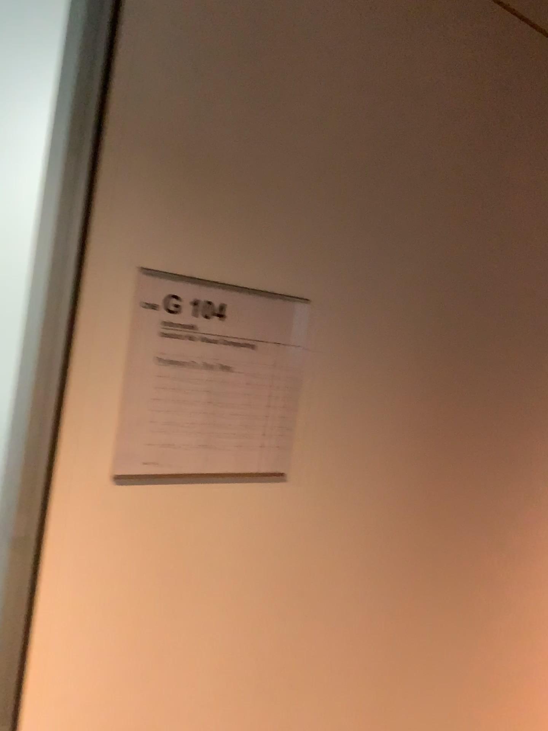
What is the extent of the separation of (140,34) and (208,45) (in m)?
0.07

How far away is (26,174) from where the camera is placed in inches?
24.7

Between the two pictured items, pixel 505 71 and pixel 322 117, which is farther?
pixel 505 71

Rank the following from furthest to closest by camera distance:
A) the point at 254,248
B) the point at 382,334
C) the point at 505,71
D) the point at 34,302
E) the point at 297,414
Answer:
1. the point at 505,71
2. the point at 382,334
3. the point at 297,414
4. the point at 254,248
5. the point at 34,302

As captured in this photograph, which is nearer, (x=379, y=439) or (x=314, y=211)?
(x=314, y=211)

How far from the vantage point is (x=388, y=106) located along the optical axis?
0.75 meters

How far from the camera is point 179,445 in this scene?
65 cm

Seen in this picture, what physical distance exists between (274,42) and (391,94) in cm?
18

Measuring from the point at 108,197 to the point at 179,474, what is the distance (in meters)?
0.29

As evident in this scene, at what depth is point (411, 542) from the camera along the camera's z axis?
2.87 feet

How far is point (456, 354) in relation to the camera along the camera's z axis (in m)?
0.88

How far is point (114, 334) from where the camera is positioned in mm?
603

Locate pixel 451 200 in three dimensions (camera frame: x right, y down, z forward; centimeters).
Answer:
(24, -22, 83)

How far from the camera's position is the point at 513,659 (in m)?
1.06

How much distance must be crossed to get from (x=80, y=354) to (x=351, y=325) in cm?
34

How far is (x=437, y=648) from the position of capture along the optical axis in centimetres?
94

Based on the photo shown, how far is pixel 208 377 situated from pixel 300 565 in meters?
0.28

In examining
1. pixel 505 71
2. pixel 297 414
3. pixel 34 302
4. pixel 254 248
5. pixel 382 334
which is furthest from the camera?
pixel 505 71

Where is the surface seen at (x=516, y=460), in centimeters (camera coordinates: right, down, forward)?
(40, 17, 99)

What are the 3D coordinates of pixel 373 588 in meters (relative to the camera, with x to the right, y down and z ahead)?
(0.14, 0.32, 0.85)

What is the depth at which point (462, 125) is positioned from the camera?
32.7 inches

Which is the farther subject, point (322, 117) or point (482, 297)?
point (482, 297)

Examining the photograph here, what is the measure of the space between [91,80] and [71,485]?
39 cm
